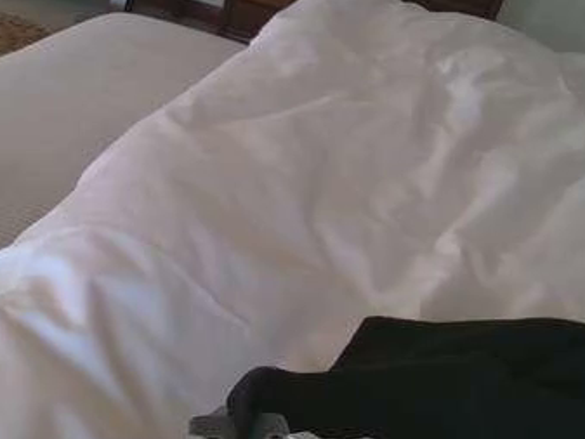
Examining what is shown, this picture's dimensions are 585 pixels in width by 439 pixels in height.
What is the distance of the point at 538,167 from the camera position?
79.5 cm

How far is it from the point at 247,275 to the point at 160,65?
3.381ft

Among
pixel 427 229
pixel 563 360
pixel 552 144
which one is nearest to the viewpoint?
pixel 563 360

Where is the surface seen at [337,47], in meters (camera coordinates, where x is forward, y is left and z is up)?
(1.022, -0.061, 0.245)

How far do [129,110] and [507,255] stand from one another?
2.362 ft

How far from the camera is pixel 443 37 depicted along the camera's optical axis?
4.381ft

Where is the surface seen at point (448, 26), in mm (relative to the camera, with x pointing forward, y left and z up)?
(1413, -296, 371)

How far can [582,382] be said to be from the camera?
377 mm

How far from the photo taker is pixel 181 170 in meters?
0.481

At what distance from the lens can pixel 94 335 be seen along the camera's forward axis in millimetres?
324

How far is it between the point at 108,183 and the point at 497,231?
35.0 cm

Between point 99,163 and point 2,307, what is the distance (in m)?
0.211

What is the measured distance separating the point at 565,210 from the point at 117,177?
0.453m

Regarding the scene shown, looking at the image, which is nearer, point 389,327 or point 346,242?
point 389,327

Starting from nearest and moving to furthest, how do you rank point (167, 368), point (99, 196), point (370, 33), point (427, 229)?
1. point (167, 368)
2. point (99, 196)
3. point (427, 229)
4. point (370, 33)

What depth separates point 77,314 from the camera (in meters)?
0.329

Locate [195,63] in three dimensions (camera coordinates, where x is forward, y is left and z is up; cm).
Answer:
(144.6, 20.6, 32.6)

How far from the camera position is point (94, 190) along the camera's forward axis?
1.465 ft

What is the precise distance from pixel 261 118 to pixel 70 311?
1.223ft

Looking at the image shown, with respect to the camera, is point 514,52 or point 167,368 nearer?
point 167,368

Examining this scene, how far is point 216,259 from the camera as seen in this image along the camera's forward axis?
1.380 feet

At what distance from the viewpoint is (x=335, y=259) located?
51.7 centimetres

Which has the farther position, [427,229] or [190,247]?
[427,229]
